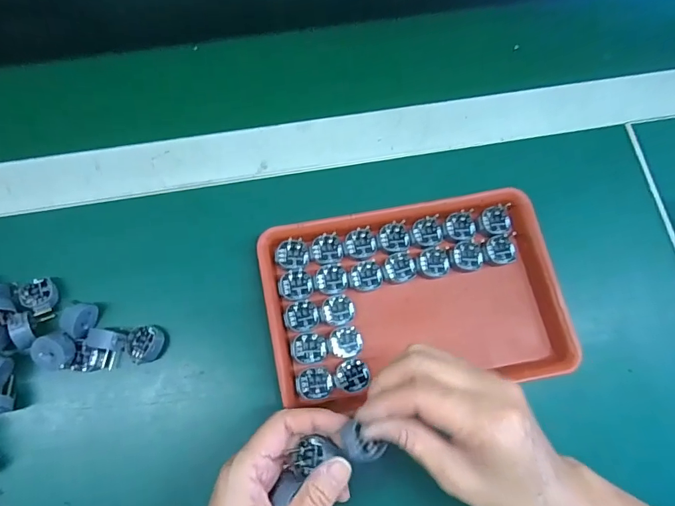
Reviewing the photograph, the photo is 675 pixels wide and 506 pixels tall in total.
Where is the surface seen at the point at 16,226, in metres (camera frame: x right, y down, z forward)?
(-0.304, -0.026, 0.377)

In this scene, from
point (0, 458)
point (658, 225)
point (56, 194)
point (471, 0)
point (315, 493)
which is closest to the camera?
point (315, 493)

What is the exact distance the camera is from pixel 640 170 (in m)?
0.43

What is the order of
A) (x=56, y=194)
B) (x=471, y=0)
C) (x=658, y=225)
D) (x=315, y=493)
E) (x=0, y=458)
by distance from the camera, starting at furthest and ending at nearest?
1. (x=471, y=0)
2. (x=658, y=225)
3. (x=56, y=194)
4. (x=0, y=458)
5. (x=315, y=493)

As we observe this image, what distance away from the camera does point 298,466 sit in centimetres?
28.8

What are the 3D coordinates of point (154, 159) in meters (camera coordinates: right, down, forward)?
(-0.168, -0.086, 0.378)

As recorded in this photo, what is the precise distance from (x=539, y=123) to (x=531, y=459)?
0.33 meters

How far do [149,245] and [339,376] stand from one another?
10.36 inches

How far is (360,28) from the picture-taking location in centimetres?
99.8

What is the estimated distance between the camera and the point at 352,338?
0.35m

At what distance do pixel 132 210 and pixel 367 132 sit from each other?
0.26 meters

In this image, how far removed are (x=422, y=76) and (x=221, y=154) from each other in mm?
826

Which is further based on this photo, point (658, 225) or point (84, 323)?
point (658, 225)

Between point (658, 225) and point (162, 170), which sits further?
point (658, 225)

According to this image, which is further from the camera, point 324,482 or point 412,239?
point 412,239

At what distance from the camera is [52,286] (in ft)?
1.08

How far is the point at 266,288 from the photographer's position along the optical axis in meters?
0.34

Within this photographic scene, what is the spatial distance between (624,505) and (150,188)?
405 millimetres

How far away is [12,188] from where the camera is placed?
0.36 metres

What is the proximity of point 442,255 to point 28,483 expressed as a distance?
1.228 feet

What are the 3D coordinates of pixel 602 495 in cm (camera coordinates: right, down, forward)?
(15.3, 14.2, 26.8)

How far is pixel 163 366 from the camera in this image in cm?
33.4

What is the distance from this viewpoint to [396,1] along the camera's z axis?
3.168ft
